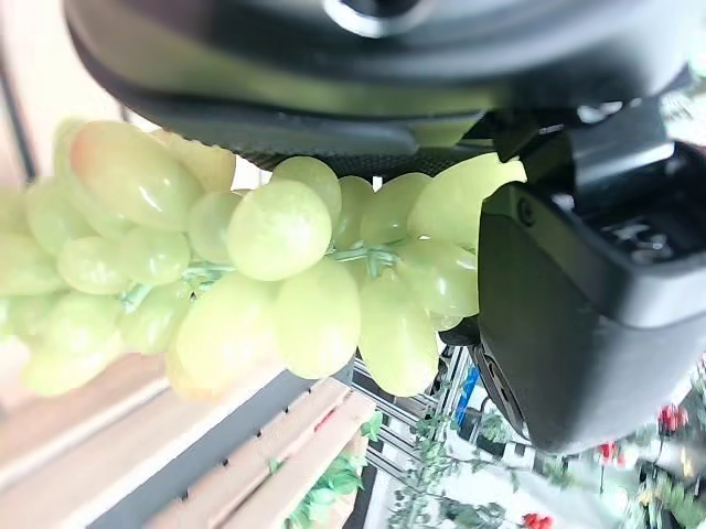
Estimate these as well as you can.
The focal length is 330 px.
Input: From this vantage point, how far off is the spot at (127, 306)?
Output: 11.5 cm.
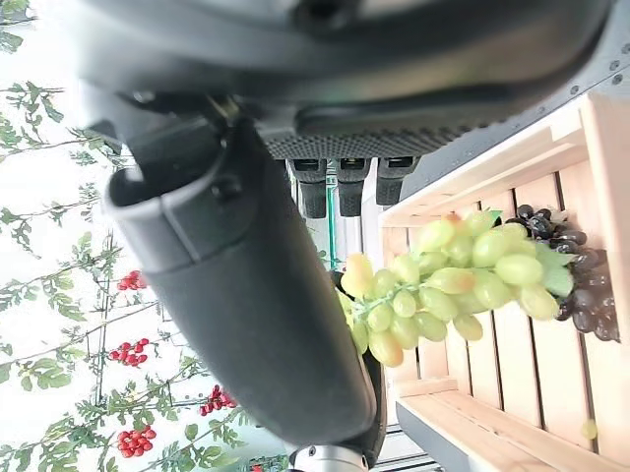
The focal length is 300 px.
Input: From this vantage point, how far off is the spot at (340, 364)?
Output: 7.6 cm.
